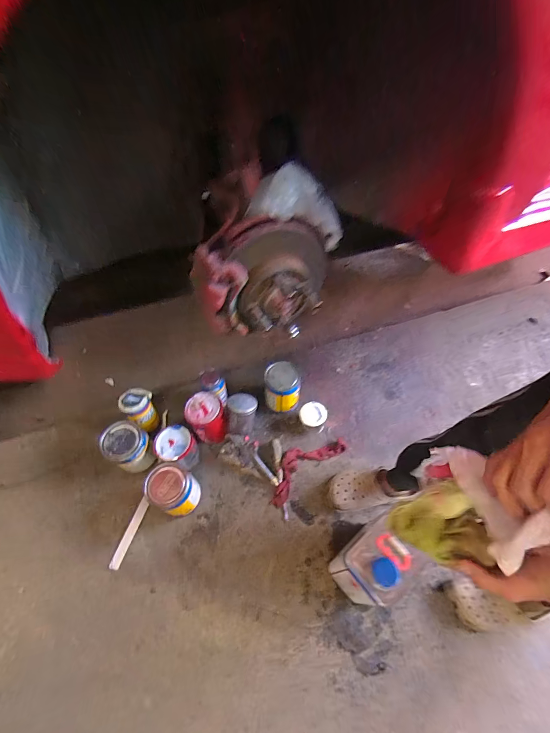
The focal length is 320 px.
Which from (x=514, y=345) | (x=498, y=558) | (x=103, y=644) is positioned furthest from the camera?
(x=514, y=345)

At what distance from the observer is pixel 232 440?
89.6 centimetres

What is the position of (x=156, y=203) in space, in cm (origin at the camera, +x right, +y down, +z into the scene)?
(-21.4, -29.3, 61.3)

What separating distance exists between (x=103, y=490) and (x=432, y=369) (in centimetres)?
114.0

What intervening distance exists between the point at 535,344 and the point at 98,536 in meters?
1.656

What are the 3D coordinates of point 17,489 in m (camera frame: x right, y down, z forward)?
(-0.721, 0.351, 0.901)

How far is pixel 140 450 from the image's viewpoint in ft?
2.715

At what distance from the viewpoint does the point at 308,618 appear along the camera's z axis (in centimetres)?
70.9

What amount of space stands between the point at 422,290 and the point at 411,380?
2.398ft

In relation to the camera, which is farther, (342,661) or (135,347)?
(135,347)

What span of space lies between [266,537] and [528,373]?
1.106 metres

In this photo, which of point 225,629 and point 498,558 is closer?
point 498,558

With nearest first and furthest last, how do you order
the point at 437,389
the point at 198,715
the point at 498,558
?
the point at 498,558
the point at 198,715
the point at 437,389

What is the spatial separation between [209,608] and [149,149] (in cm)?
91.4

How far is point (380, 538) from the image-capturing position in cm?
57.8

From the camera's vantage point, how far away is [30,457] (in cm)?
94.7

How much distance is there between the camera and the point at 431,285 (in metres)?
1.658

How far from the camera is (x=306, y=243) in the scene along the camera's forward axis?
586 mm

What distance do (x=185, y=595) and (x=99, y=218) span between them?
837mm

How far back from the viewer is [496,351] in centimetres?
122.1

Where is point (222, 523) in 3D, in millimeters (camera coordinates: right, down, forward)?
(-137, 418, 828)

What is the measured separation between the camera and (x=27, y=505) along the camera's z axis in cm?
88.0

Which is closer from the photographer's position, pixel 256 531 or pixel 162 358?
pixel 256 531
